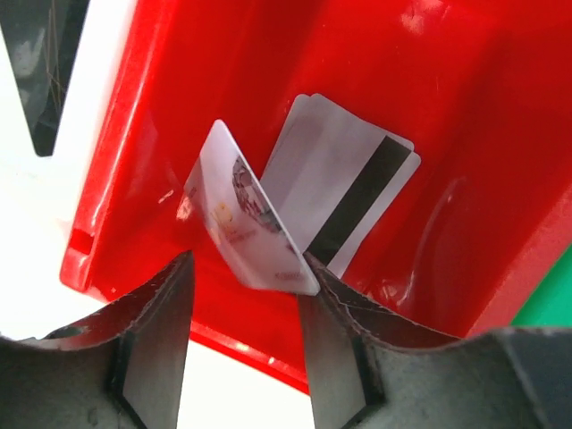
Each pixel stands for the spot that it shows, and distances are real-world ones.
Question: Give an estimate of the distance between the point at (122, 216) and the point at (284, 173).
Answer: 3 in

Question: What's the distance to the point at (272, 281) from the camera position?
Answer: 5 in

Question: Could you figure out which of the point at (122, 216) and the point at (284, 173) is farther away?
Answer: the point at (284, 173)

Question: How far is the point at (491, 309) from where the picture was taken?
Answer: 4 in

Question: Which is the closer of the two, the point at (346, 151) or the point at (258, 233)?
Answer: the point at (258, 233)

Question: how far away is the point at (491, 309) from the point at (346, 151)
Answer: 3 in

